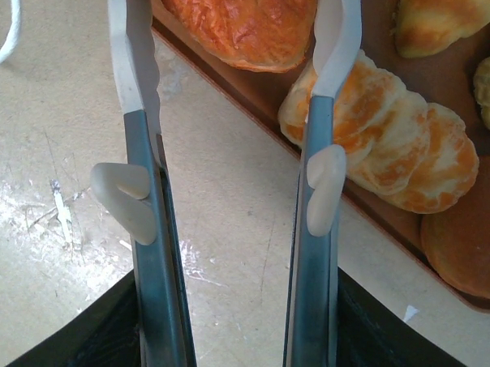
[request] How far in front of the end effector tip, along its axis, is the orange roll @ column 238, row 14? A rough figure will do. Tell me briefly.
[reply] Still 56mm.
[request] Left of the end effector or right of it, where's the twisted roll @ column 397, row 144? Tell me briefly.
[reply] The twisted roll @ column 397, row 144? right.
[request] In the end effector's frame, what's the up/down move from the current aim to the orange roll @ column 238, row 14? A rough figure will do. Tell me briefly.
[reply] Should be 70mm up.
